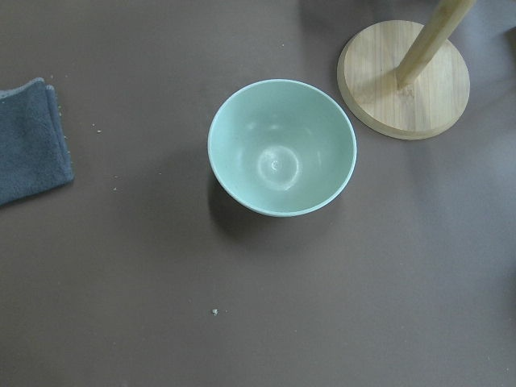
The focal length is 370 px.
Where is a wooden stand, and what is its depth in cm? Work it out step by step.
Location: (404, 76)
Edges: (339, 63), (467, 71)
Span in pixels = sqrt((467 - 339)**2 + (71 - 63)**2) = 128 px
Real span ~ 14.6 cm
Distance = focal length * real span / span in pixels = 370 * 14.6 / 128 = 42.2 cm
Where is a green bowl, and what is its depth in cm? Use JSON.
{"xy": [282, 143], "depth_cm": 38.0}
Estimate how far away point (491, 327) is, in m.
0.350
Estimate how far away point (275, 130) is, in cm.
37.8
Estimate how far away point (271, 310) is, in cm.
34.6
